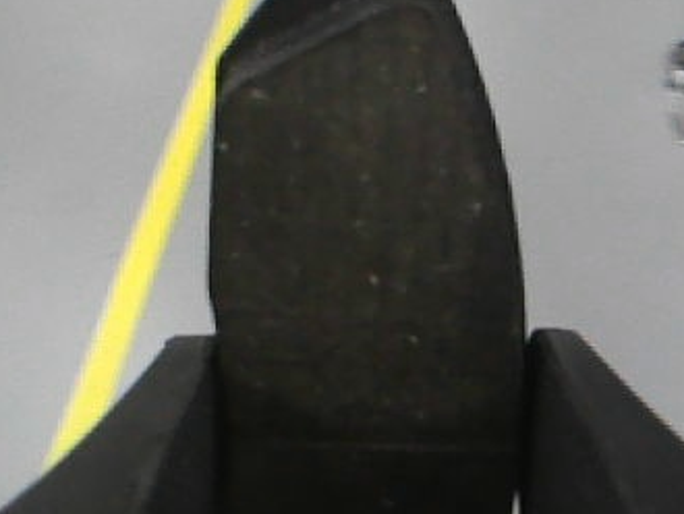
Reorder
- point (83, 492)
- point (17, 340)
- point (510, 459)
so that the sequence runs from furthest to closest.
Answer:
point (17, 340), point (510, 459), point (83, 492)

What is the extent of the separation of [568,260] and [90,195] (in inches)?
32.81

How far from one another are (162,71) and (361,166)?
203.6 cm

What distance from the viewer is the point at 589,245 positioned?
64.78 inches

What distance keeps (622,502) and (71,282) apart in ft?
5.361

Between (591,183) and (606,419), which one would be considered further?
(591,183)

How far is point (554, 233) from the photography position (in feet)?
5.483

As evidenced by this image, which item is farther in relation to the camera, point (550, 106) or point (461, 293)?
point (550, 106)

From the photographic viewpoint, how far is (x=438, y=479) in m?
0.145

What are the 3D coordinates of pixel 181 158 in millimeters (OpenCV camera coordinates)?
(-295, -181, 1877)

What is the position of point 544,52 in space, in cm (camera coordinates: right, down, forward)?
(41.8, -42.1, 207.1)

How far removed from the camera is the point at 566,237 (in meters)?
1.661

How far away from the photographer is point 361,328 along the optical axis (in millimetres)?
150

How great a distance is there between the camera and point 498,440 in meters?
0.130

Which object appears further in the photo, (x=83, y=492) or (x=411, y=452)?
(x=411, y=452)

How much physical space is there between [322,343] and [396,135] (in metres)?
0.034

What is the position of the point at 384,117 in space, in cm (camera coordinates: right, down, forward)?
(0.6, -1.8, 13.2)

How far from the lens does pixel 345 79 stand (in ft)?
0.425

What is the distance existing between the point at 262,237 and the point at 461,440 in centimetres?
3.8

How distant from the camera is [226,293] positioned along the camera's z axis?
0.441ft

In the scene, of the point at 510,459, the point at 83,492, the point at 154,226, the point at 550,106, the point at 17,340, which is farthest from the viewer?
the point at 550,106

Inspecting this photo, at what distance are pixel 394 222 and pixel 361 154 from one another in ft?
0.034

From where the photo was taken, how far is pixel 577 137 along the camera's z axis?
6.088 ft
